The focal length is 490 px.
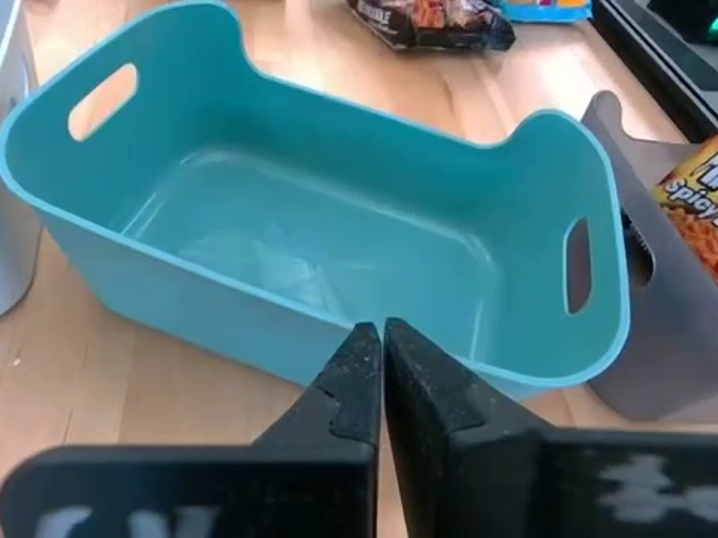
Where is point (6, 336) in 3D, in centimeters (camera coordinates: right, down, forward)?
(-13.8, 2.7, 17.9)

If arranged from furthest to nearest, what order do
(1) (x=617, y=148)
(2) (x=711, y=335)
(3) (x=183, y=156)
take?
(3) (x=183, y=156) → (1) (x=617, y=148) → (2) (x=711, y=335)

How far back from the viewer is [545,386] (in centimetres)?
12.6

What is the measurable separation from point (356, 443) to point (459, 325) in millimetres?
173

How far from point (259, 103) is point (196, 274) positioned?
0.142m

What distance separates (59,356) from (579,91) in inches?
16.18

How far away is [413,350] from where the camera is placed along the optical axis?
0.090 metres

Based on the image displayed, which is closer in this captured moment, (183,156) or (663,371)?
(663,371)

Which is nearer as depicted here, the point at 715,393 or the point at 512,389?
the point at 512,389

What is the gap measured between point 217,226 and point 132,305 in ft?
0.222

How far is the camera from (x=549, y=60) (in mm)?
429

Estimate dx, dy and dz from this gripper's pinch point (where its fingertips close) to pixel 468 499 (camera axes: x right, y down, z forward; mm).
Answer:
(10, 6, -57)

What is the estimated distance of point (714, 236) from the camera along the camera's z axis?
9.17 inches

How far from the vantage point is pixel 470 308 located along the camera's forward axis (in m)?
0.234

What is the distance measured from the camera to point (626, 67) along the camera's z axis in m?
0.450

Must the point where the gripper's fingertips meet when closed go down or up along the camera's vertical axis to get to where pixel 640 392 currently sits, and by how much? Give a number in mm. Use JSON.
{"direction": "down", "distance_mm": 32}

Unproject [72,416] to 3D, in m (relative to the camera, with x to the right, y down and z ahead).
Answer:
(-0.104, 0.053, 0.167)

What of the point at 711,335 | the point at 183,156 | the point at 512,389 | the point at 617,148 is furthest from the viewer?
the point at 183,156

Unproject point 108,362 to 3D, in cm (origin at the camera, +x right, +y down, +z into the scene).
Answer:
(-9.8, 3.7, 18.3)

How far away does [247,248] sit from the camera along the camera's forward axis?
8.95 inches

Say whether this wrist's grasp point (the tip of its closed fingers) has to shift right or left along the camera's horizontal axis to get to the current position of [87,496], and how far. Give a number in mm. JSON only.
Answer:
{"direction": "left", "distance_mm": 22}

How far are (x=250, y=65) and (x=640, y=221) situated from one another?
18.2cm

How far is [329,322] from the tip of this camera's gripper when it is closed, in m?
0.020

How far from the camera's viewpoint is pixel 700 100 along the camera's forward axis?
394mm

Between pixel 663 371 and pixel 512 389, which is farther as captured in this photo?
pixel 663 371

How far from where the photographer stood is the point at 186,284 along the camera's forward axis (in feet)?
0.451
